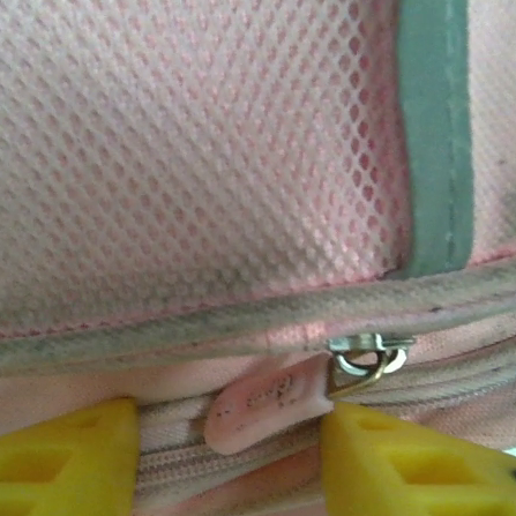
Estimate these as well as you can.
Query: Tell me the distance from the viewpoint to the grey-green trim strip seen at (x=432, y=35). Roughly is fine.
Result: 0.06m.
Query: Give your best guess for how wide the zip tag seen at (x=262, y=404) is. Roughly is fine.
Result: 0.01m.
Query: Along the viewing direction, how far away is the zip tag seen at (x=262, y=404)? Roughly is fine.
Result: 0.08m.
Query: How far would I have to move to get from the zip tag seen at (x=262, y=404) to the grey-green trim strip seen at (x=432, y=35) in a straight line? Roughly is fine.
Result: 0.06m.
